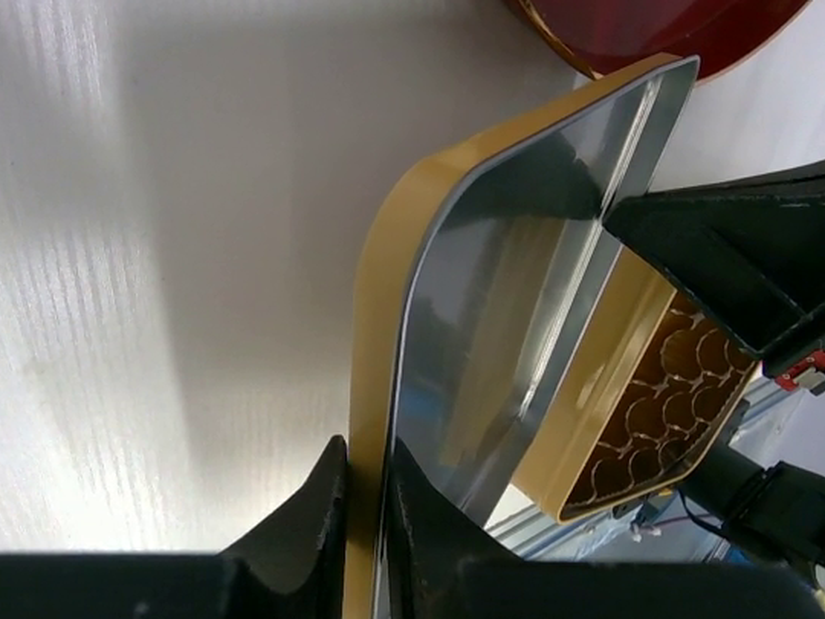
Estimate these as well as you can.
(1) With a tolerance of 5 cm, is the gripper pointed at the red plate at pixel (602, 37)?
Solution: No.
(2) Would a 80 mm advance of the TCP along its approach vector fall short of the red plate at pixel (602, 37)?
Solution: Yes.
